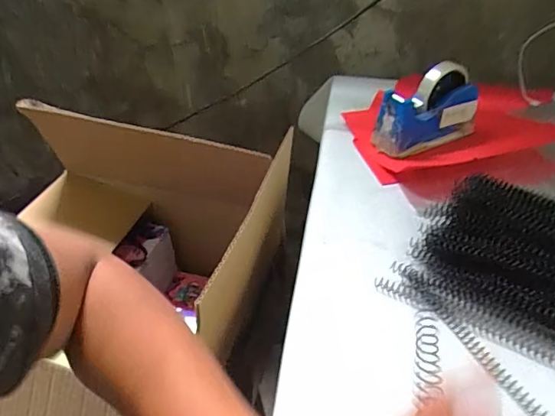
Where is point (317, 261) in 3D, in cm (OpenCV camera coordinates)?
(4.4, 6.0, 52.0)

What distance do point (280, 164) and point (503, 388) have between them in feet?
1.15

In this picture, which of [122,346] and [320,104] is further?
[320,104]

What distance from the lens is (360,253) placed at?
0.53 metres

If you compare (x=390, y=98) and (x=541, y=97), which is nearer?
(x=390, y=98)

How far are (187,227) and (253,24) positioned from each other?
17.85 inches

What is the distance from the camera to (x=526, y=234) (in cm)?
48.5

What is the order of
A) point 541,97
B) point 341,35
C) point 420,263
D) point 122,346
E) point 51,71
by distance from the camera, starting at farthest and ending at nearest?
1. point 51,71
2. point 341,35
3. point 541,97
4. point 420,263
5. point 122,346

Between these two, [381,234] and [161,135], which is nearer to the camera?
[381,234]

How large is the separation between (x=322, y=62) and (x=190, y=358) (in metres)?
0.89

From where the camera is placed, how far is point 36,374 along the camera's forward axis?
0.55m

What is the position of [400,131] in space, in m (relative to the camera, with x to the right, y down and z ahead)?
(0.175, -0.108, 0.663)

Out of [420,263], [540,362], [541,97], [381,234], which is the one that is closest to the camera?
[540,362]

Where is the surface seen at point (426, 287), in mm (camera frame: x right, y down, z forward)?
(152, 81, 477)

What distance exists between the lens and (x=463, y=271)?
0.47 metres

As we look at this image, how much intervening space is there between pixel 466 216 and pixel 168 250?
0.52m

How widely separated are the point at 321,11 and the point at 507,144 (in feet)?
1.69

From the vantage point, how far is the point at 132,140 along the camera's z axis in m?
0.69

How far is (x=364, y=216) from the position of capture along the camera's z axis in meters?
0.58

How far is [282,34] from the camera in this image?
3.390 feet

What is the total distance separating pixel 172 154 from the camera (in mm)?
694

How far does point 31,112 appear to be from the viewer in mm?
712

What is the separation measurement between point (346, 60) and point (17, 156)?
0.93 metres
